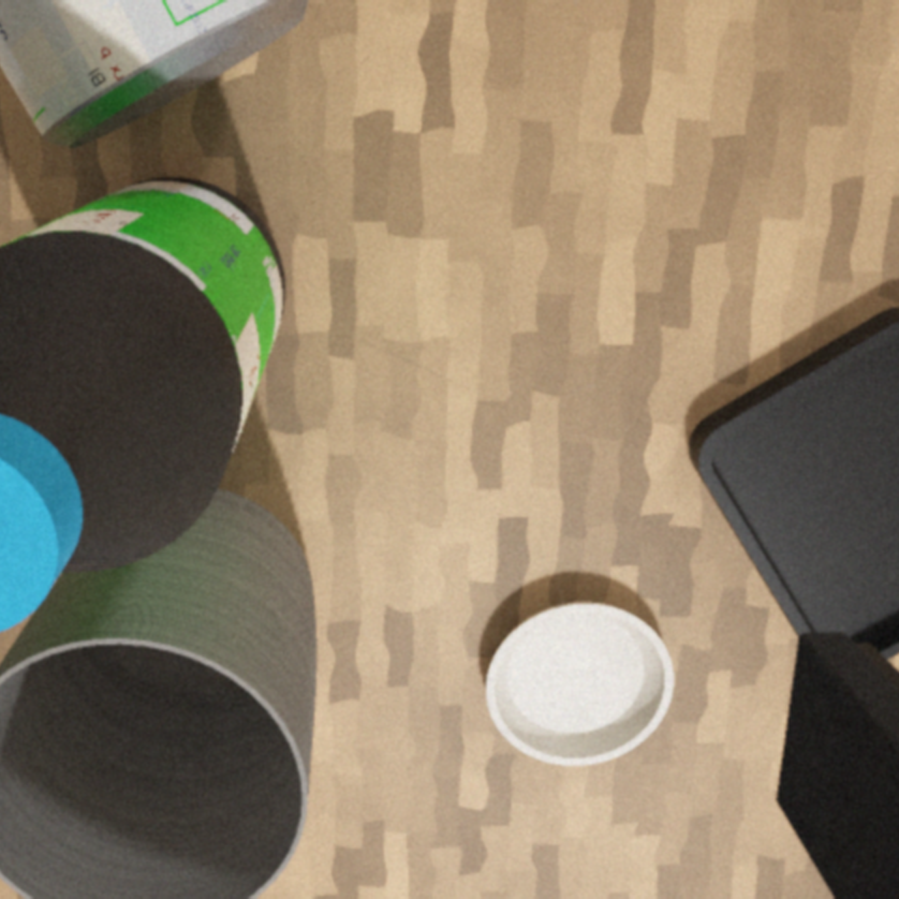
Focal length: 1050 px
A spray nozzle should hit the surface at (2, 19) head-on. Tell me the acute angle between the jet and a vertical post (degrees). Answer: 42°
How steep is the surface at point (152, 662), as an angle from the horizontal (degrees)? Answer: 0°
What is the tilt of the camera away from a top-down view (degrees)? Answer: 20°
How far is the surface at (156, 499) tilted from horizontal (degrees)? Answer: 62°
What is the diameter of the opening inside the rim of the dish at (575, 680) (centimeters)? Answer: 6 centimeters
